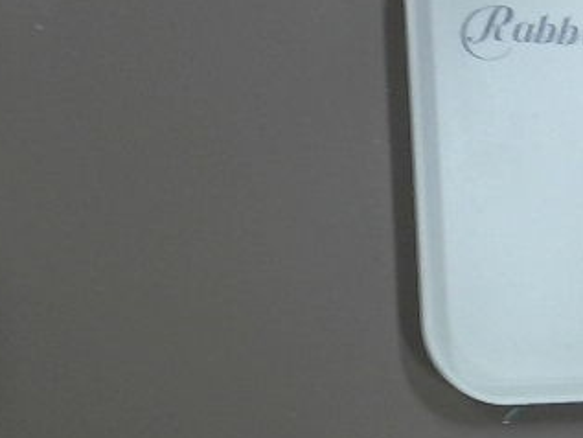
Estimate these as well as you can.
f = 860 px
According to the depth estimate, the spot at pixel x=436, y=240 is 0.366m from the camera.
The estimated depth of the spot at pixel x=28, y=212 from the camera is 0.340m.
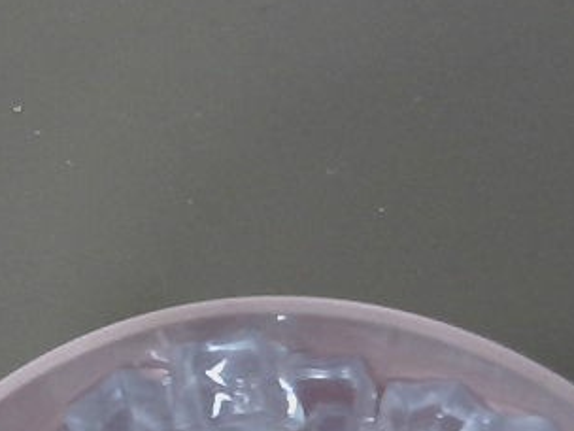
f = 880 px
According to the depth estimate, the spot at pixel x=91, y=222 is 0.277m from the camera.
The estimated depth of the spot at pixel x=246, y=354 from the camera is 0.186m.
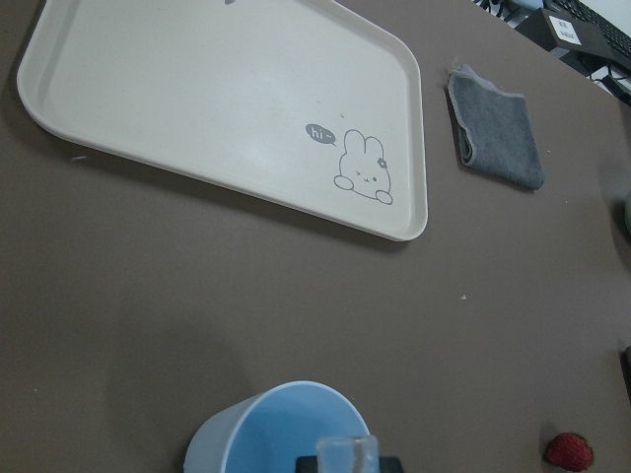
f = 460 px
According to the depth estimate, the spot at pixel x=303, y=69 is 0.388m from the camera.
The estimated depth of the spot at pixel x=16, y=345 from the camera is 0.223m.
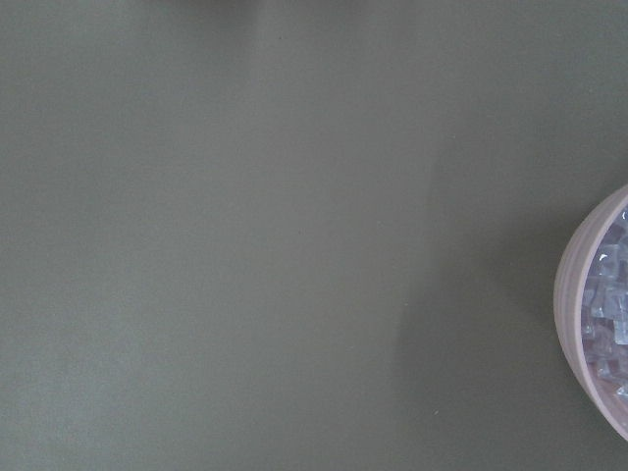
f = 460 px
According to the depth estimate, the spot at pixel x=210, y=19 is 0.353m from the camera.
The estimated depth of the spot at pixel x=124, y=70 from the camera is 0.357m.
